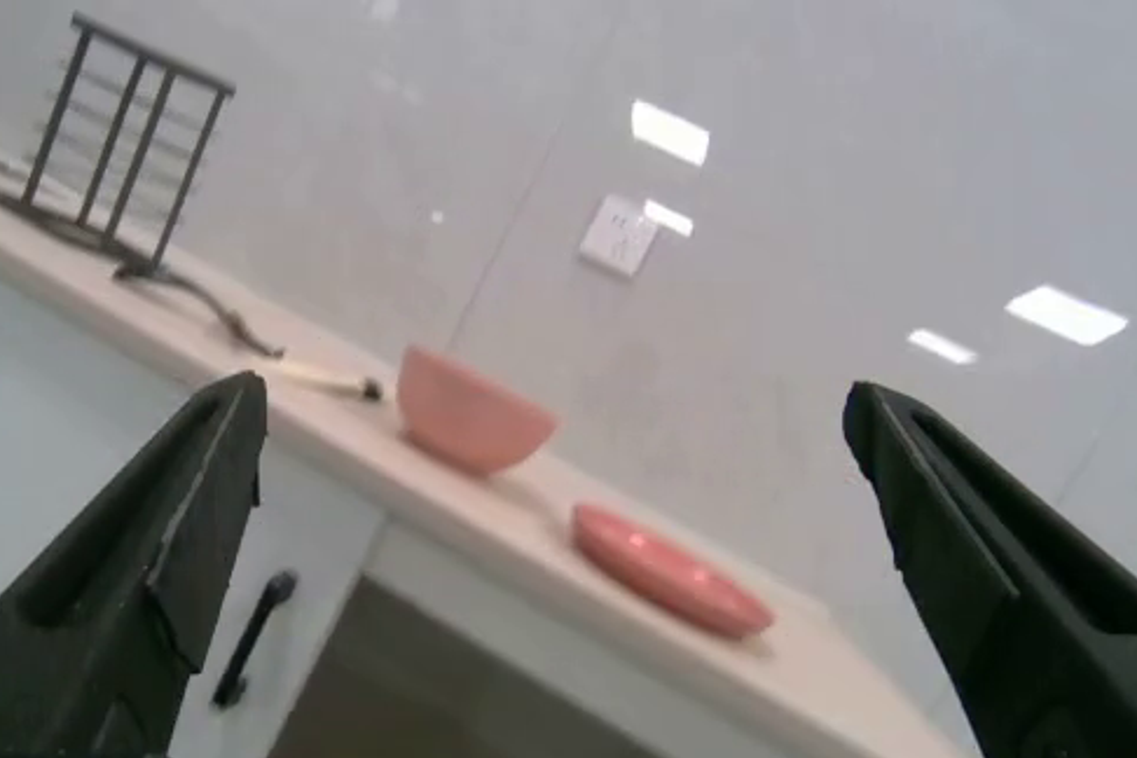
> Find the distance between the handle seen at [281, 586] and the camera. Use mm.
524 millimetres
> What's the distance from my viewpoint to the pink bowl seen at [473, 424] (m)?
0.60 metres
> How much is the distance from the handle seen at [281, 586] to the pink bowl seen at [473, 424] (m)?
0.19 metres
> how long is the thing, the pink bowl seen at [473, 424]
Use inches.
5 inches
